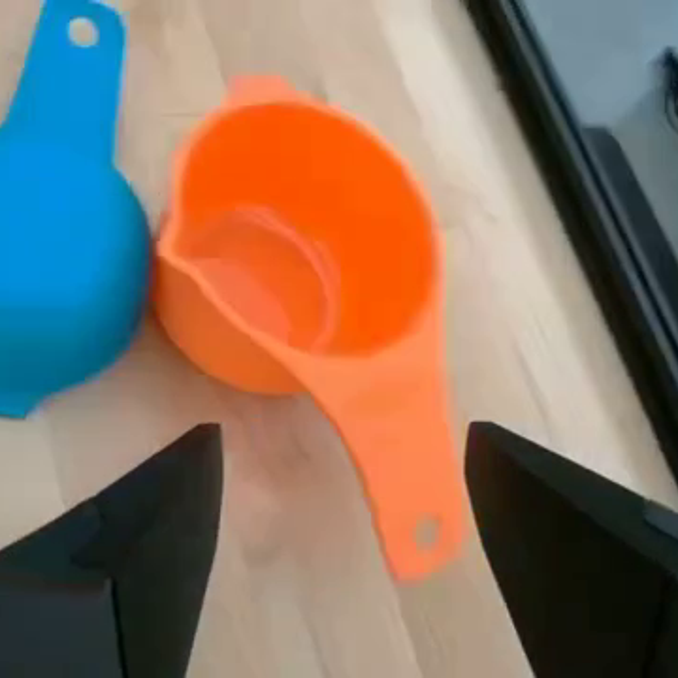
| the orange cup at [300, 266] position wrt fingertips (millimetres) | left: 4 / up: 5 / forward: 121 |
| sideways and up-down TCP shift to the light blue cup at [19, 266] (millimetres) | left: 75 / up: 21 |
| the light blue cup at [19, 266] approach-axis distance ahead of gripper (millimetres) | 51 |
